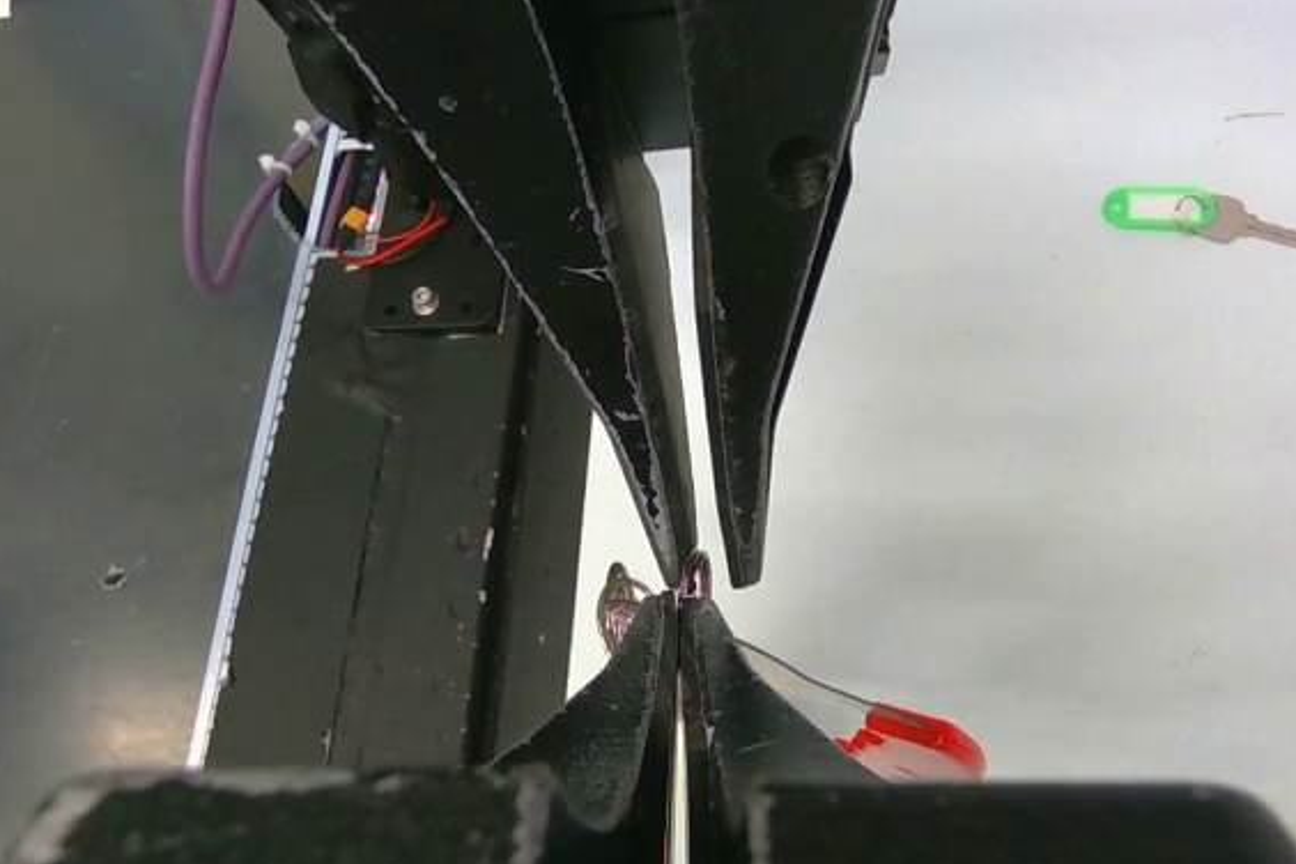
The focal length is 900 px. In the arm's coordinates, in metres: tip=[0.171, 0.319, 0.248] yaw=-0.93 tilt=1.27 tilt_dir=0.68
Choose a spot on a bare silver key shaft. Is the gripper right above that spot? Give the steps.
Bare silver key shaft: at (1232, 226)
Spot straight below the gripper: (753, 764)
Offset right in the picture ≈ 0.232 m
Offset up in the picture ≈ 0.240 m
Picture right, in the arm's axes = (cos(yaw), sin(yaw)) = (cos(-0.93), sin(-0.93)) = (0.598, -0.802)
Picture up, in the arm's axes = (-sin(yaw), cos(yaw)) = (0.802, 0.598)
Move = offset right × picture right + offset up × picture up = 0.232 × (0.598, -0.802) + 0.240 × (0.802, 0.598) = (0.331, -0.043) m
New position = tip + move = (0.171, 0.319) + (0.331, -0.043) = (0.502, 0.276) m
Distance to move = √(0.331² + (-0.043)²) = 0.334 m
Lined up (within 0.02 m)? 0.334 ≥ 0.02, so no
